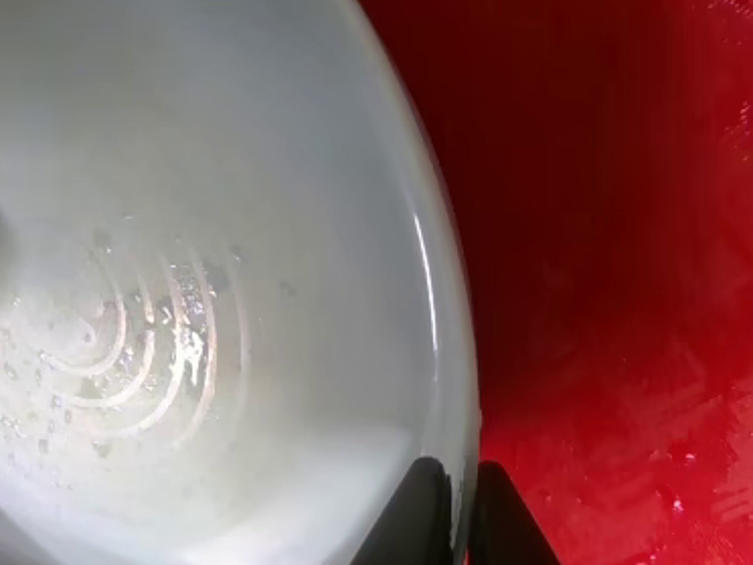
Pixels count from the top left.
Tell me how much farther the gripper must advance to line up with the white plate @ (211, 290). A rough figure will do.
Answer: Close to 0.03 metres.
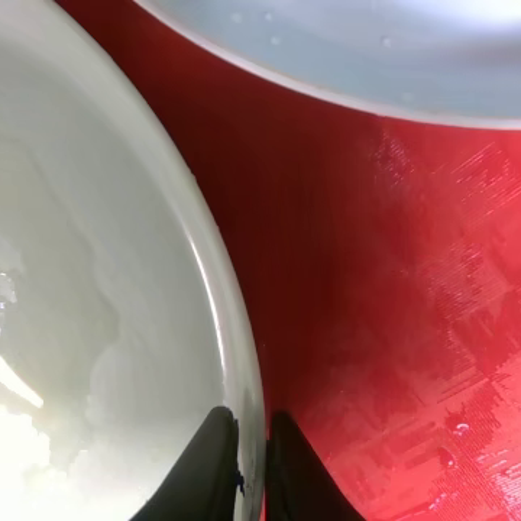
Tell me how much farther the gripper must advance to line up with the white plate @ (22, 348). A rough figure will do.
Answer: Close to 0.02 metres.
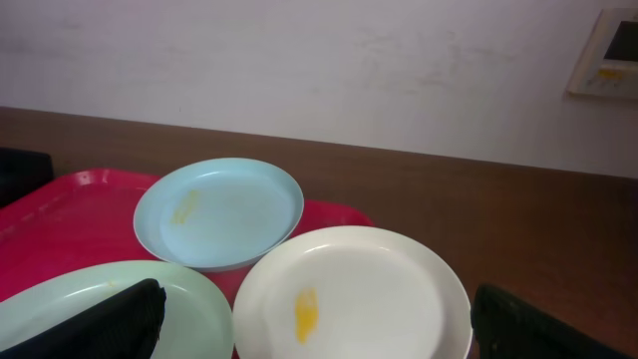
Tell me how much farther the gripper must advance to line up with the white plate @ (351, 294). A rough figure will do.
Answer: Close to 0.15 metres.
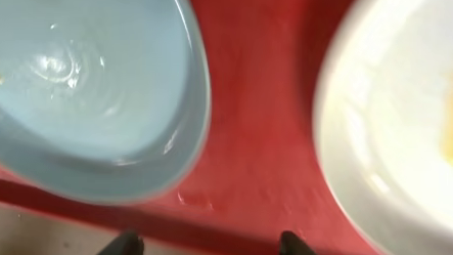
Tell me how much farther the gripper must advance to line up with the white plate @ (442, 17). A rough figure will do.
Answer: Close to 0.05 metres.
